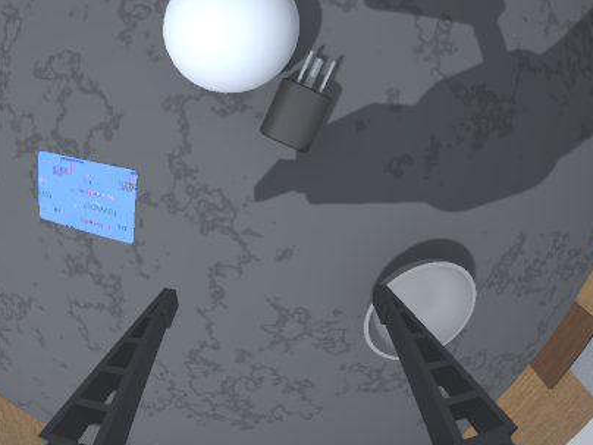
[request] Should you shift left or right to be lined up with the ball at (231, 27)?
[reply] left
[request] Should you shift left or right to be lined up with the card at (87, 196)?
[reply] left
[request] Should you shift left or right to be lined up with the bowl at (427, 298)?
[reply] right
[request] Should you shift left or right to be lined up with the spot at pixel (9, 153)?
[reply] left
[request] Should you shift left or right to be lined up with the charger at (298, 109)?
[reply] right
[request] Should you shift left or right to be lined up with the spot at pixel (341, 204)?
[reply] right
